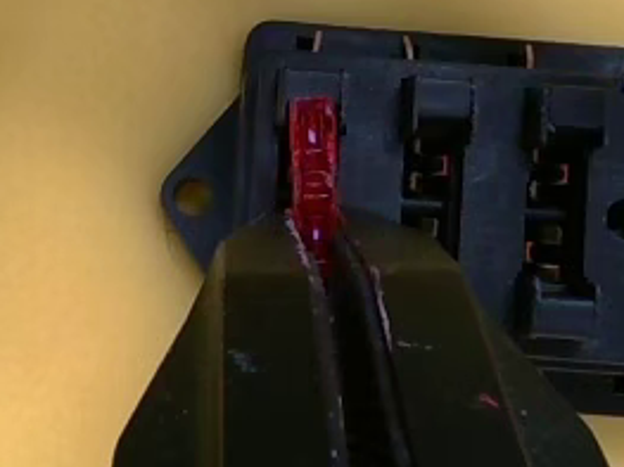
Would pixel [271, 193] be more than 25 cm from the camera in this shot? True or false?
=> False.
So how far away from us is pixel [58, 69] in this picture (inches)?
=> Around 5.0 in.
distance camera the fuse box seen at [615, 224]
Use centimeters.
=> Somewhere near 11.7 cm.
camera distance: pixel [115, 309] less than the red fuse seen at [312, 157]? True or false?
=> False.
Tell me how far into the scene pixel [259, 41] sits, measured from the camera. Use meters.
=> Its depth is about 0.126 m.
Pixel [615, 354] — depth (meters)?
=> Pixel [615, 354] sits about 0.115 m away.
